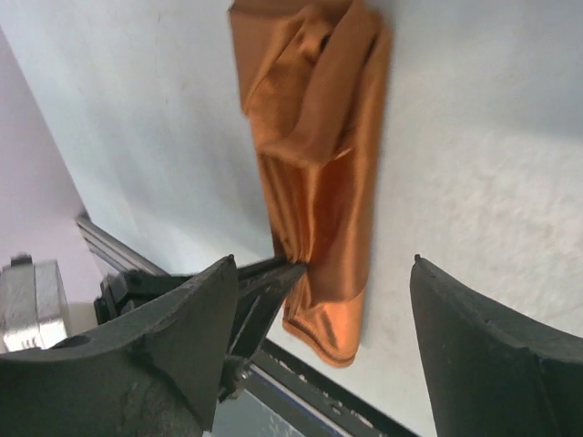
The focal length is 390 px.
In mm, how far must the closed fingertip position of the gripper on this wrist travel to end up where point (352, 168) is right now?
76

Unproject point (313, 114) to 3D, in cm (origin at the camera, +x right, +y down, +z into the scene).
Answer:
(1.1, -4.7, 17.9)

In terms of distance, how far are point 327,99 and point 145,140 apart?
0.270 metres

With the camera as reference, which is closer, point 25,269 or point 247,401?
point 25,269

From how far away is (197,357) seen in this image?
4.07 inches

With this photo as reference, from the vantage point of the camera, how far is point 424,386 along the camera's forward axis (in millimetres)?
275

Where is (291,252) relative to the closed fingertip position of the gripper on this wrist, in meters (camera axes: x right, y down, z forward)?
(-0.012, 0.007, 0.129)

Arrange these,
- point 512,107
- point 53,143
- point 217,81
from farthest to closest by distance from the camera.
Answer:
1. point 53,143
2. point 217,81
3. point 512,107

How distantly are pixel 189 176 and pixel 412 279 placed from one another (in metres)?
0.269

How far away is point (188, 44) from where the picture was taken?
0.277 metres

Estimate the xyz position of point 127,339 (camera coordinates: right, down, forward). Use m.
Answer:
(-0.030, 0.023, 0.076)

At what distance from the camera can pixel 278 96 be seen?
20.5cm

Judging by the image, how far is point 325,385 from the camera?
0.383 m

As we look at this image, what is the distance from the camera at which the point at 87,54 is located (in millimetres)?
391

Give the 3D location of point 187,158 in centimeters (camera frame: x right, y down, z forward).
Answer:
(-9.1, -5.2, 35.5)

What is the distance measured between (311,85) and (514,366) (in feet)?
0.472

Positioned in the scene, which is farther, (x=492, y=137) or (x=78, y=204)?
(x=78, y=204)

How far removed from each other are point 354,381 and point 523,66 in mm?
285

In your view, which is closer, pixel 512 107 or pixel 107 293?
pixel 512 107

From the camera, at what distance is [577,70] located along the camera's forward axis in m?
0.129

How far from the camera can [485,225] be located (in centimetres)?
18.2

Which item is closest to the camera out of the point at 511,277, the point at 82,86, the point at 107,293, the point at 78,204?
the point at 511,277

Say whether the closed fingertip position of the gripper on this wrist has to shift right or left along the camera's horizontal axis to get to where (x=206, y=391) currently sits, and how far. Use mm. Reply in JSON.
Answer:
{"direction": "left", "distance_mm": 36}

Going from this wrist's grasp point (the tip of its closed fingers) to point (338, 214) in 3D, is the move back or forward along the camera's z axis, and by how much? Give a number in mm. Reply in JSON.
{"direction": "forward", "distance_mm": 86}

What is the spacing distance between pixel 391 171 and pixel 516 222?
2.62 inches

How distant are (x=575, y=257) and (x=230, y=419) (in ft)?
2.202

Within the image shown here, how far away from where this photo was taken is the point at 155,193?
0.440m
